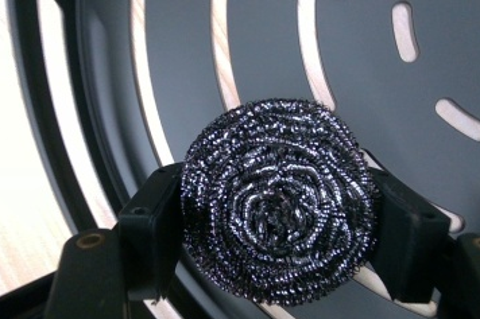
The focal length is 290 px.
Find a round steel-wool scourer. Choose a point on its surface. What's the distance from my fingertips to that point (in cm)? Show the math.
Where the fingertips would meet: at (262, 178), depth: about 11.2 cm
Round steel-wool scourer: at (278, 197), depth: about 6.6 cm
Forward = object depth - fingertip depth = 6.6 - 11.2 = -4.6 cm
Right of the fingertips: about 0.0 cm
Down from the fingertips: about 0.2 cm
Total distance = sqrt(forward^2 + right^2 + down^2) = sqrt((-4.6)^2 + 0.0^2 + 0.2^2) = 4.6 cm
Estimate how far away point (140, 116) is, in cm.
14.7
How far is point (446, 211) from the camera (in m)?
0.131
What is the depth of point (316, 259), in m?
0.068
